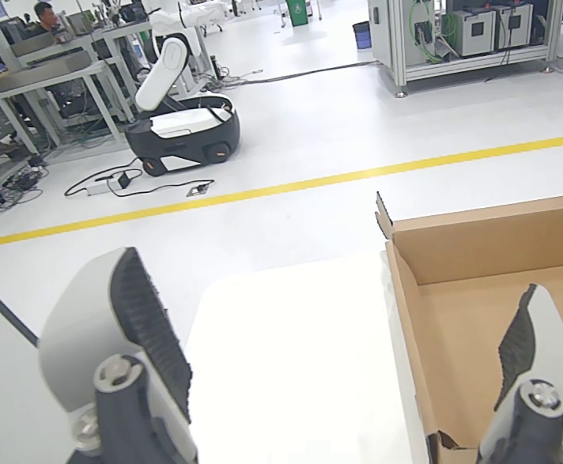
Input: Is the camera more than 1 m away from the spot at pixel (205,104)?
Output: Yes.
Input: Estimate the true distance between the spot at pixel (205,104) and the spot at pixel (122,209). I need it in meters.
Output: Approx. 0.89 m.
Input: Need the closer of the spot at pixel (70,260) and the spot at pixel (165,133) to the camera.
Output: The spot at pixel (70,260).
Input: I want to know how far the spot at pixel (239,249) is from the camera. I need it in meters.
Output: Approx. 1.79 m.
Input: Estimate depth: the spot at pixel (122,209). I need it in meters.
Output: Approx. 2.44 m.
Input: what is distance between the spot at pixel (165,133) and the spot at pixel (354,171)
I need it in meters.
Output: Approx. 1.21 m.
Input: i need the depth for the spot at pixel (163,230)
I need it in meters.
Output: Approx. 2.09 m.
